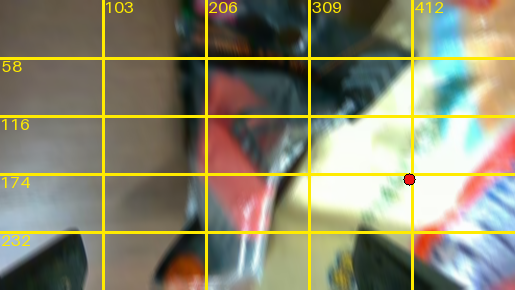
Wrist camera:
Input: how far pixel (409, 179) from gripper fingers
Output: 82 mm
